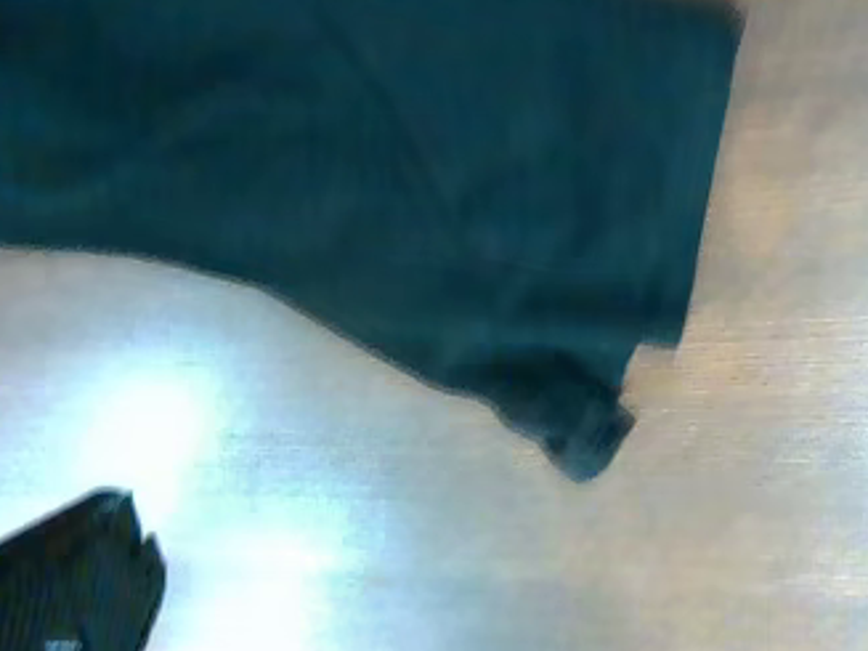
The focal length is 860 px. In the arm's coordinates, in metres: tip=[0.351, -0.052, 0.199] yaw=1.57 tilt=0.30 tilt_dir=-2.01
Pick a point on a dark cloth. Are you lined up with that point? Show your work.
Dark cloth: pixel (386, 123)
Where the gripper would land: (720, 149)
Gap right in the picture ≈ -0.122 m
Gap up in the picture ≈ 0.002 m
Picture right, in the arm's axes = (cos(yaw), sin(yaw)) = (cos(1.57), sin(1.57)) = (0.001, 1.000)
Picture up, in the arm's axes = (-sin(yaw), cos(yaw)) = (-1.000, 0.001)
Move = gap right × picture right + gap up × picture up = -0.122 × (0.001, 1.000) + 0.002 × (-1.000, 0.001) = (-0.002, -0.122) m
New position = tip + move = (0.351, -0.052) + (-0.002, -0.122) = (0.349, -0.174) m
Distance to move = √((-0.002)² + (-0.122)²) = 0.122 m
Lined up (within 0.02 m)? 0.122 ≥ 0.02, so no
